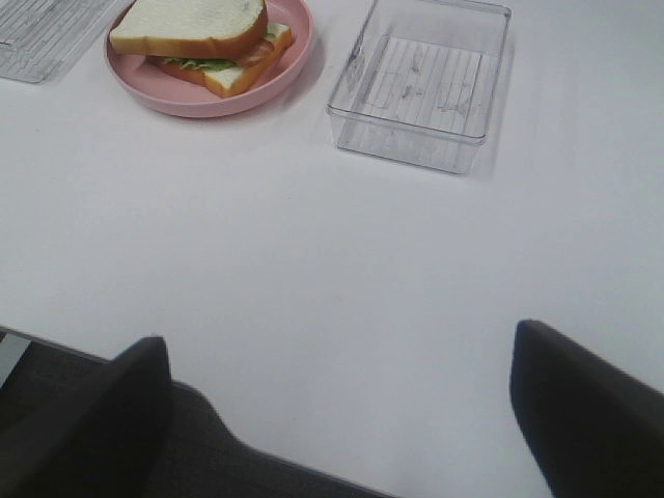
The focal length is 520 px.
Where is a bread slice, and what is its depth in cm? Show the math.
Location: (176, 28)
Endpoints: (113, 30), (265, 30)
Size in the image = 265 - 113 = 152 px
Real size ≈ 13.9 cm
Depth = focal length · real size / size in the image = 520 · 13.9 / 152 = 47.6 cm
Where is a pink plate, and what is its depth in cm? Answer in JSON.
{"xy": [158, 90], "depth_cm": 50.3}
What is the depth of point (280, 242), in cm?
41.3
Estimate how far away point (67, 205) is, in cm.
43.4
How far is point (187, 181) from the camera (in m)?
0.45
